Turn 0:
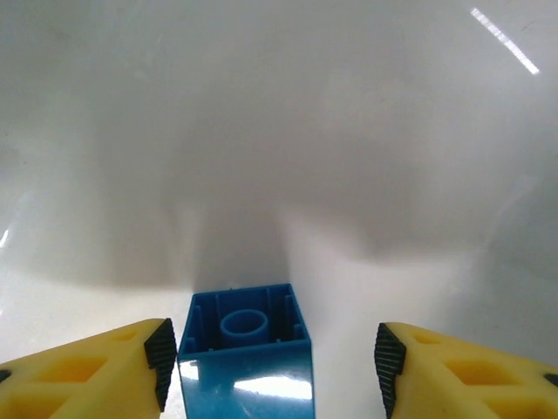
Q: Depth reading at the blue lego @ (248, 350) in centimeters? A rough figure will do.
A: 8 cm
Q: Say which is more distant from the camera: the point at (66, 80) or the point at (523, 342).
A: the point at (523, 342)
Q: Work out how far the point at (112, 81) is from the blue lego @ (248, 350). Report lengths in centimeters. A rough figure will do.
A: 8 cm
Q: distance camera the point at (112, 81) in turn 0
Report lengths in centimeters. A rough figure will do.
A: 9 cm
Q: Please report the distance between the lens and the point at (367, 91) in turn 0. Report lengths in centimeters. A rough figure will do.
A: 10 cm
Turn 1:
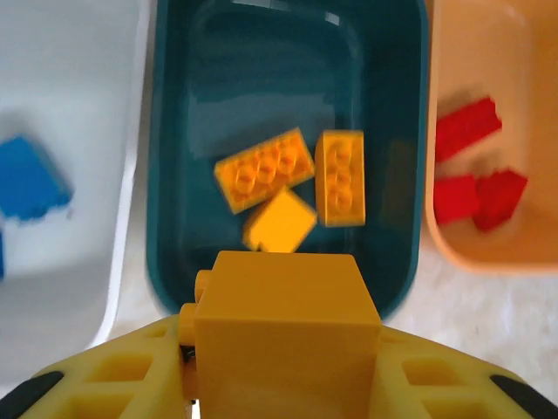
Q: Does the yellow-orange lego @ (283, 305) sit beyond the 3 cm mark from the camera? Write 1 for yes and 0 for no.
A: 1
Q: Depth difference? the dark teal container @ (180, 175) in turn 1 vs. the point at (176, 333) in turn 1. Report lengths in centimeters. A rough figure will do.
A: 16 cm
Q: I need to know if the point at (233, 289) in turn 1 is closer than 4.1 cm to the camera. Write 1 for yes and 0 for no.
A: 0
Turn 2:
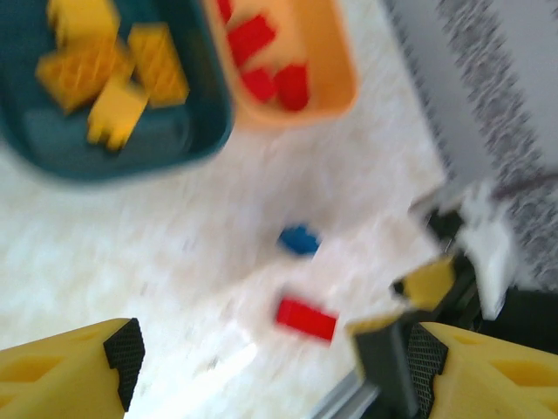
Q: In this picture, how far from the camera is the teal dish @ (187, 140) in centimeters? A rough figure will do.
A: 33 cm
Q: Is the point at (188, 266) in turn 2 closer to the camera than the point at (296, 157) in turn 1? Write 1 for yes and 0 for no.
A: 0
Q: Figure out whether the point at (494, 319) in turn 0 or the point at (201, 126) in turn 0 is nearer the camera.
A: the point at (201, 126) in turn 0
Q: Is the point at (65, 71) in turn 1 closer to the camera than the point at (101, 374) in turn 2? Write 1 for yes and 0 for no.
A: 0
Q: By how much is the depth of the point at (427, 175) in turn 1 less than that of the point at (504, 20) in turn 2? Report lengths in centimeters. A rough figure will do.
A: 28 cm
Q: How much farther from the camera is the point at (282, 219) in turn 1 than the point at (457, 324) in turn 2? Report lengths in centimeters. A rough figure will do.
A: 4 cm
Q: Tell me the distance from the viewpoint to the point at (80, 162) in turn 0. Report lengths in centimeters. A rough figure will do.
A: 10 cm
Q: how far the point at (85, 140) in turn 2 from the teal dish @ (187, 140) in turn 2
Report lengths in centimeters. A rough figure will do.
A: 9 cm
